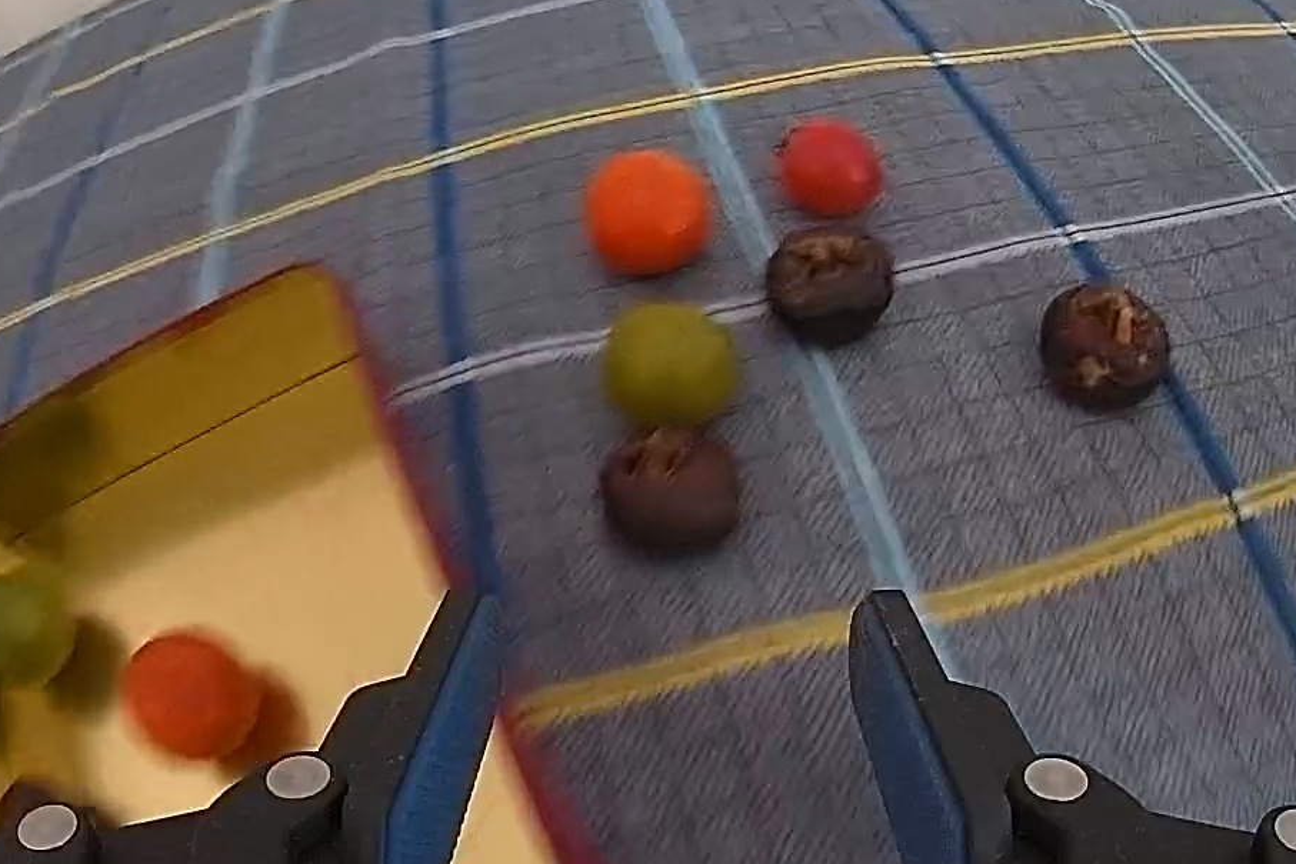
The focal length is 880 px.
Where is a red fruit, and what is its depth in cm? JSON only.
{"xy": [829, 167], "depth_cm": 27.5}
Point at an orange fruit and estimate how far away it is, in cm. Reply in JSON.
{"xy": [648, 210], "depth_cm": 26.6}
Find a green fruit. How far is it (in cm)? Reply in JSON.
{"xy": [19, 624], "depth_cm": 20.2}
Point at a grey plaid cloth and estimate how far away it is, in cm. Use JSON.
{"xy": [1169, 14], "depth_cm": 35.1}
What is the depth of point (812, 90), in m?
0.33
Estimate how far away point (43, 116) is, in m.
0.44
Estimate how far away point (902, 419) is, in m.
0.24
